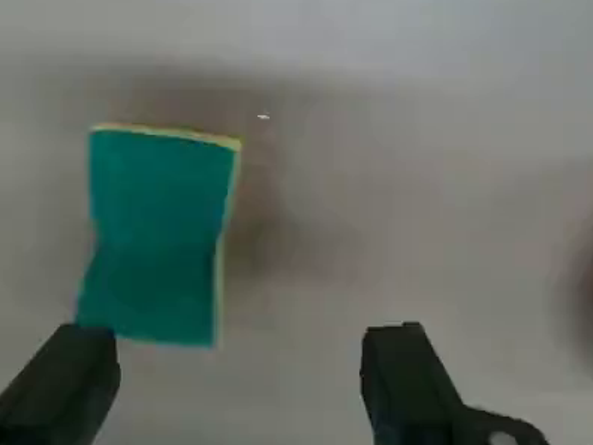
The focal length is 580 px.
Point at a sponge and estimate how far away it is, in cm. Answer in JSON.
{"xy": [160, 183], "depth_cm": 27.0}
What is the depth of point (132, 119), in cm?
29.1
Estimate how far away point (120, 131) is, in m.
0.27
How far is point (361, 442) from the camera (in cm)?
33.1
